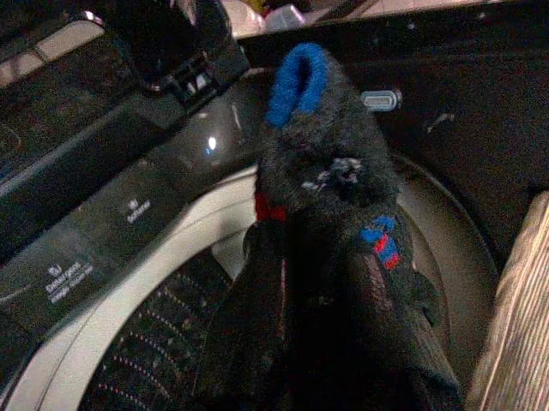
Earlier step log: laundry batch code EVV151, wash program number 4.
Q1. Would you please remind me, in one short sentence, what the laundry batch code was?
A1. The laundry batch code was EVV151.

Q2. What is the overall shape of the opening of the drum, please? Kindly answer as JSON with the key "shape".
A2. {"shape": "round"}

Q3. Can you see whether pixel x=94, y=249 or the spot @ x=331, y=232 is farther from the camera? Reply in plain English.
A3. From the camera's viewpoint, the farther of pixel x=94, y=249 and the spot @ x=331, y=232 is pixel x=94, y=249.

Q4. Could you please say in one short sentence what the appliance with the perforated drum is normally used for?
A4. It is normally used for washing clothes.

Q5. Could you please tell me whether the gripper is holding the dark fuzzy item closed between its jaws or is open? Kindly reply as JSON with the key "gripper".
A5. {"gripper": "closed"}

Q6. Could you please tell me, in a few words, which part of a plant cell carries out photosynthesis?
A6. The chloroplast.

